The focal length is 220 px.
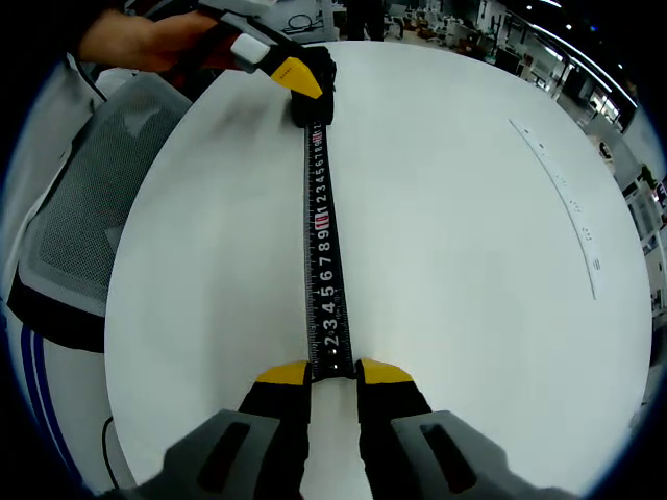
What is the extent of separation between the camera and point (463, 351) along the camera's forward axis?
0.122 m

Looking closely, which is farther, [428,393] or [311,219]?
[311,219]

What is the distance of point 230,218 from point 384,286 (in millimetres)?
136

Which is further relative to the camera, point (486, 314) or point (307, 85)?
point (307, 85)

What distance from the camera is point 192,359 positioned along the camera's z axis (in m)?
0.129

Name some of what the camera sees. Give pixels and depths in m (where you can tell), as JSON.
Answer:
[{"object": "mesh chair", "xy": [95, 198]}, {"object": "case", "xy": [314, 110], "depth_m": 0.187}]

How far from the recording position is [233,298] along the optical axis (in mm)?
145

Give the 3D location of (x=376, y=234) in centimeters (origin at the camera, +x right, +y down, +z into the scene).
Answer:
(2.8, -1.7, 15.7)

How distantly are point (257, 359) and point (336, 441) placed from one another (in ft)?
0.250

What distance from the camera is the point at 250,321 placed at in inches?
5.47

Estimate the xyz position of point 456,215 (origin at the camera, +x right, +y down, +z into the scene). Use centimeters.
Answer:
(9.8, -3.5, 16.0)

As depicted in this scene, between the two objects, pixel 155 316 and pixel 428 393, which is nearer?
pixel 428 393

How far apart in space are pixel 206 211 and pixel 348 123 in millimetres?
173

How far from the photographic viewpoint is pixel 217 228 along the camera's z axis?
0.553 feet

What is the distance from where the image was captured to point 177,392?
118 millimetres

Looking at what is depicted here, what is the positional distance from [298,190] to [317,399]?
0.159m

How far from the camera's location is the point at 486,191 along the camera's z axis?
16.9 cm

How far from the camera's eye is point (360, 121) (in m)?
0.210
